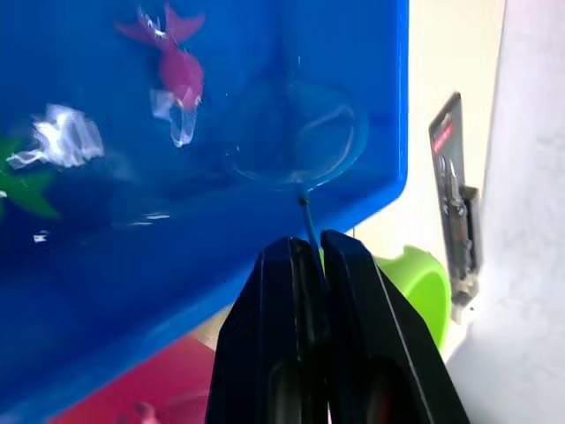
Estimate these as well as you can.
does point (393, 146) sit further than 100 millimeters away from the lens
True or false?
true
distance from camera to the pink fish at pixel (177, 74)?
about 164 millimeters
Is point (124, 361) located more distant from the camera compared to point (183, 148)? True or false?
false
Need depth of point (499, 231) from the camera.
about 614 millimeters
